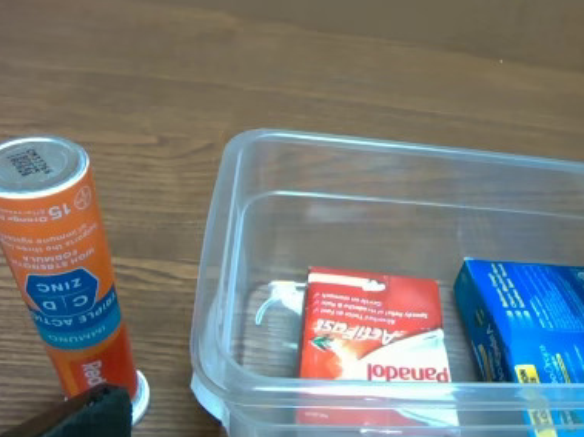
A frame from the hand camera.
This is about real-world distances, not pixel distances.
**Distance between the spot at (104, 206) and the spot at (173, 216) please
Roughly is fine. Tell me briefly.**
Somewhere around 0.04 m.

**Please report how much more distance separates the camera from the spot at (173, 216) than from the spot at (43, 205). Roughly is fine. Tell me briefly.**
0.19 m more distance.

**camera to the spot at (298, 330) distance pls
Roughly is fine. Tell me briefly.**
It's roughly 0.27 m from the lens.

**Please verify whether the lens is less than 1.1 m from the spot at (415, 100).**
yes

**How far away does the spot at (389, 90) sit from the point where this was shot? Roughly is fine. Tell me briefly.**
The spot at (389, 90) sits about 0.49 m away.

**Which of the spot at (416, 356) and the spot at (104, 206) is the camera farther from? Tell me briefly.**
The spot at (104, 206) is the farther one.

